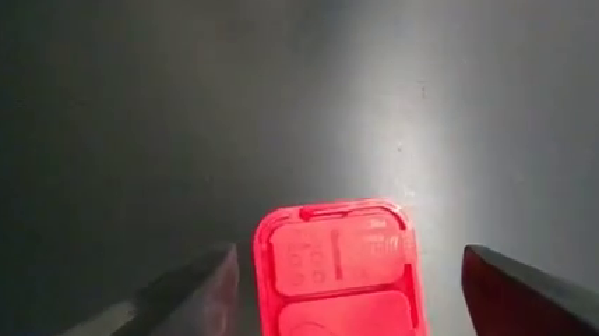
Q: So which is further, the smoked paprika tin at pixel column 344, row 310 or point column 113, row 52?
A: Point column 113, row 52.
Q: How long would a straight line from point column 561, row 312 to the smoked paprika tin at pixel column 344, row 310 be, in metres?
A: 0.063 metres.
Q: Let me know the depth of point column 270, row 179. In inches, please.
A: 8.4 inches.
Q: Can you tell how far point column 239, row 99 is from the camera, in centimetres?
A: 21.9 centimetres.
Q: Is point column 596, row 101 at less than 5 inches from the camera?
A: No.
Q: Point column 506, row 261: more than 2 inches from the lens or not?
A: Yes.
